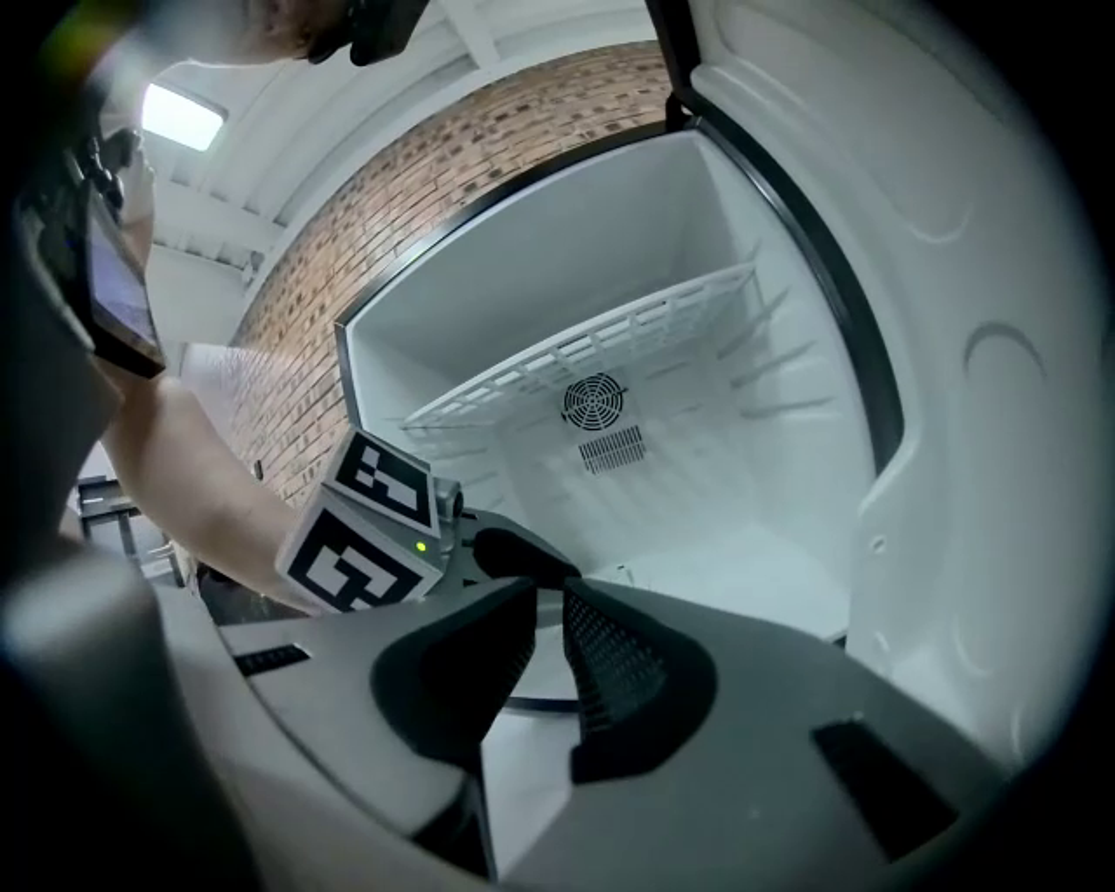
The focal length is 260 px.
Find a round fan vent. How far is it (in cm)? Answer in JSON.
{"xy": [591, 403], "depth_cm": 35.9}
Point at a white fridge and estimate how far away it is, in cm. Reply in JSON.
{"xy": [697, 507], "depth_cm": 32.9}
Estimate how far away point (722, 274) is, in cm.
16.1
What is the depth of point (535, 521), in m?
0.405
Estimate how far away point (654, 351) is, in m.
0.320
